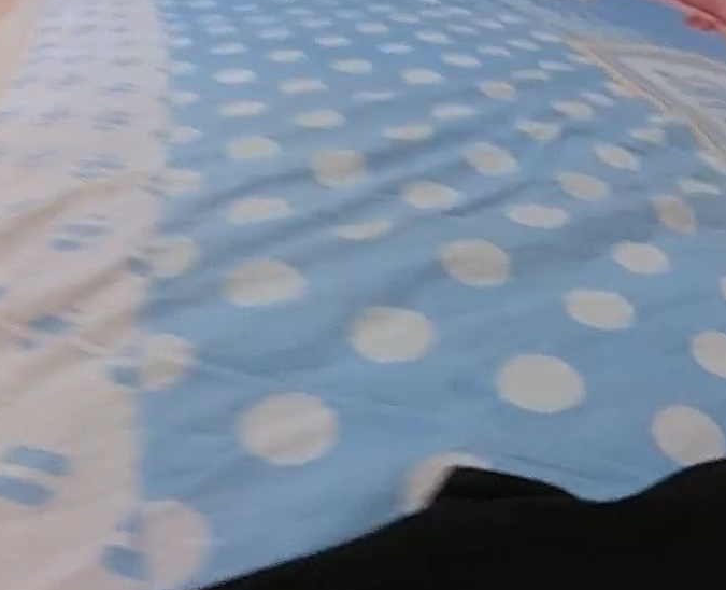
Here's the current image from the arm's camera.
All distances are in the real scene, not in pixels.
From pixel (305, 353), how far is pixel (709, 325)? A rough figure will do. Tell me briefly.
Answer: It's about 18 cm.
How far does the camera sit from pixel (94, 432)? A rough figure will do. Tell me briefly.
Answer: That's 20 cm.
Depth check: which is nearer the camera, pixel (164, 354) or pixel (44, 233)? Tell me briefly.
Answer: That would be pixel (164, 354).
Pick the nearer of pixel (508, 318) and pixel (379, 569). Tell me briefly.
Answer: Pixel (379, 569) is nearer the lens.
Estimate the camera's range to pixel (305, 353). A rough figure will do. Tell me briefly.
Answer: 24 cm from the camera.
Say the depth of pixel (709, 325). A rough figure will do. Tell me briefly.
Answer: Roughly 26 cm from the viewpoint.
